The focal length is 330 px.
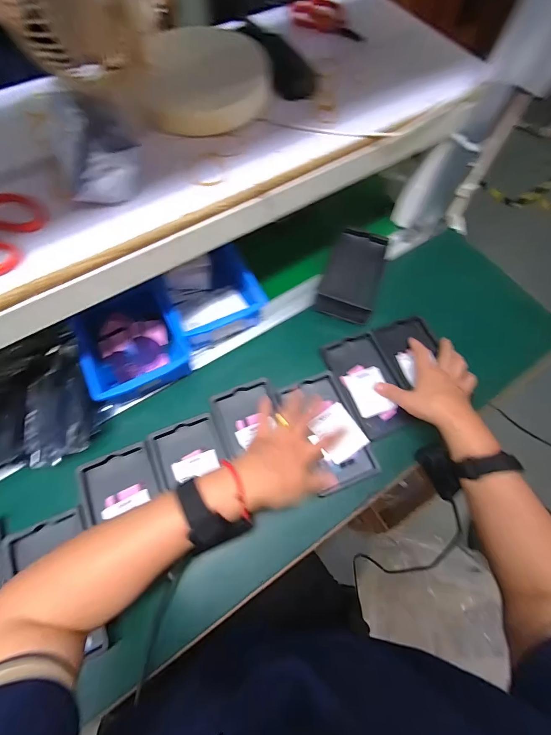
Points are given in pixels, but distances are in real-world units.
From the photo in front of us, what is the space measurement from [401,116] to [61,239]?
403 mm

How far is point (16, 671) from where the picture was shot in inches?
8.64

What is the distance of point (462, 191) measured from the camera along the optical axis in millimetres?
570

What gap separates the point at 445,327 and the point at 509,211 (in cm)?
144.9

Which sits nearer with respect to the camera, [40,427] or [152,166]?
[152,166]

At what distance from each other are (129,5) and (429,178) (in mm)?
454

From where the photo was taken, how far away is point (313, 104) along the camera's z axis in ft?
1.33

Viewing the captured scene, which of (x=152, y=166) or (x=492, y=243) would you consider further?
(x=492, y=243)

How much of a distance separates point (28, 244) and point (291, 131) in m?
0.31

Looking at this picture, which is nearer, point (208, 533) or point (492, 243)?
point (208, 533)

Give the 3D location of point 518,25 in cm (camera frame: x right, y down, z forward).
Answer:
(27.4, -38.6, 37.2)

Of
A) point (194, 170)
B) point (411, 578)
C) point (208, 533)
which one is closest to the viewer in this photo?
point (208, 533)

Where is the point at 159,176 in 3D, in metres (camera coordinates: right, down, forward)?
(-0.121, -0.200, 0.346)

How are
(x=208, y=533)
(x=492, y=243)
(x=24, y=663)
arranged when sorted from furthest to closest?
1. (x=492, y=243)
2. (x=208, y=533)
3. (x=24, y=663)

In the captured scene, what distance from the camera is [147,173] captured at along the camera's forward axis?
342 mm

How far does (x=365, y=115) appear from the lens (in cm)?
39.4

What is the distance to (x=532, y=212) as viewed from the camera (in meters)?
1.66

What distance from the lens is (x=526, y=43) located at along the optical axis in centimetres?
37.0

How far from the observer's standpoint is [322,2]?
19.31 inches

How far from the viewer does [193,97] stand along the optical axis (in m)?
0.37

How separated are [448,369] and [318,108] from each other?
39.3 cm

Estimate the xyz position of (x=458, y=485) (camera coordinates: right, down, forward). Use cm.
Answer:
(23.3, 15.0, 42.1)

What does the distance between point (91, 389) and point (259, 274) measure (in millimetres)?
328
